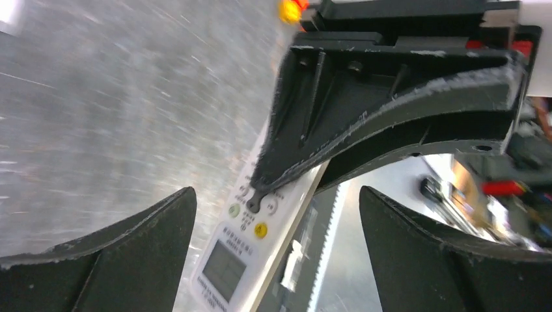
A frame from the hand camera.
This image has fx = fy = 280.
The small white buttoned remote at (238,261) sits 44 mm from the gripper's fingertips.
